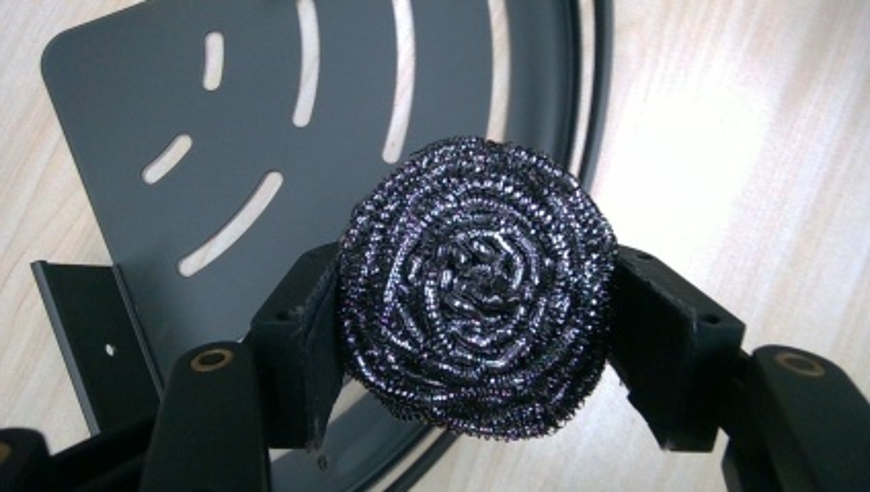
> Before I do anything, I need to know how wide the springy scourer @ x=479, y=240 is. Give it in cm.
5.3 cm or so.
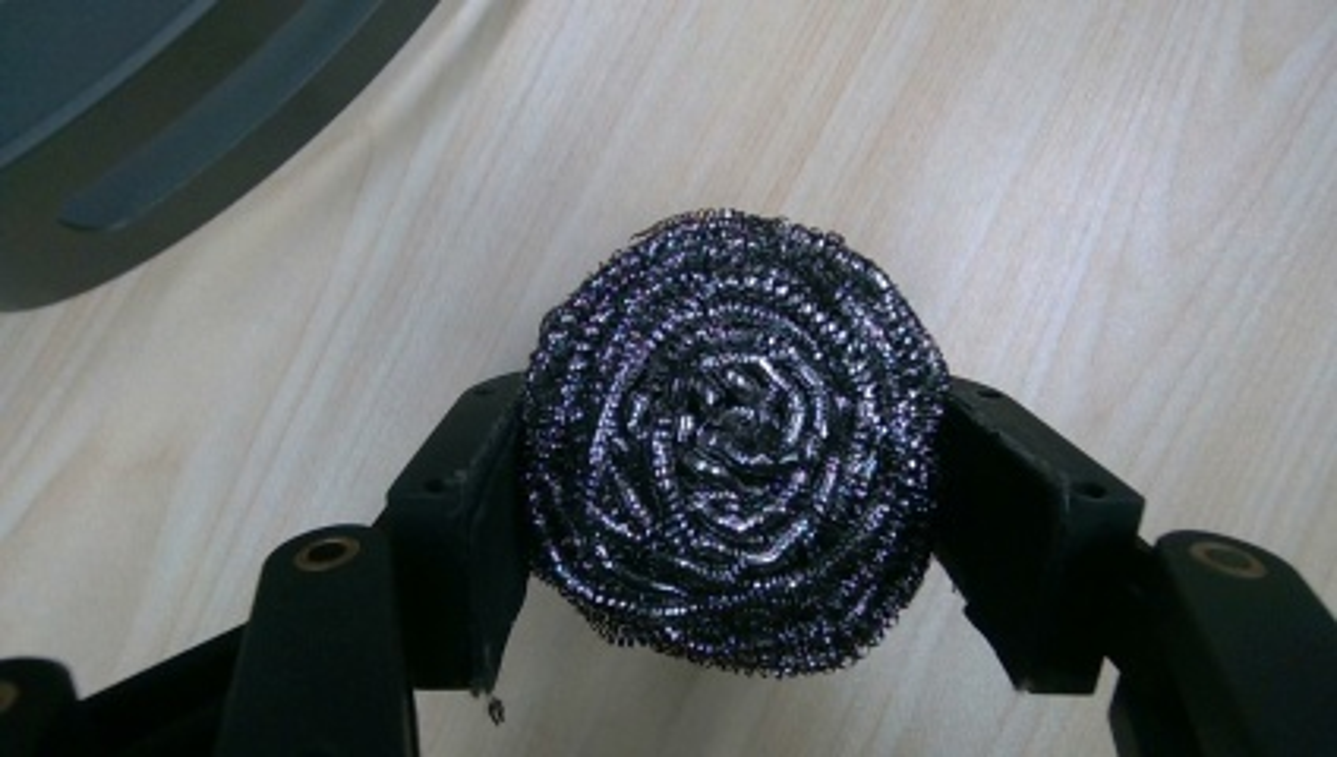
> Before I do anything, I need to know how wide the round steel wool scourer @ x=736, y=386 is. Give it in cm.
5.3 cm or so.
